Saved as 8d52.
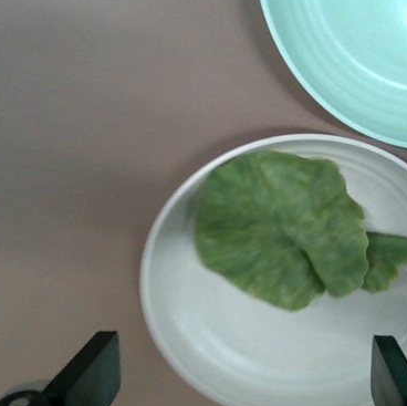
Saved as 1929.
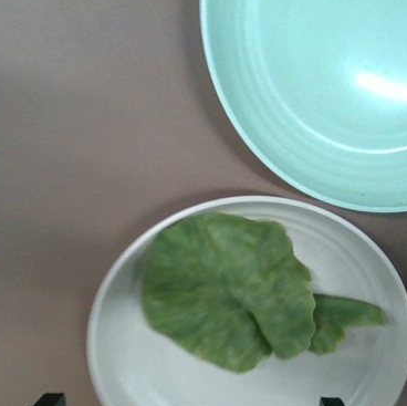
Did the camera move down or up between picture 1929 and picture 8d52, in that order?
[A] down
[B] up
A
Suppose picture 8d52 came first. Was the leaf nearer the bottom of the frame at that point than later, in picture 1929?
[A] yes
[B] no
B
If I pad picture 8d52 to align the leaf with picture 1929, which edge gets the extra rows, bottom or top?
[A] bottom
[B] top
B
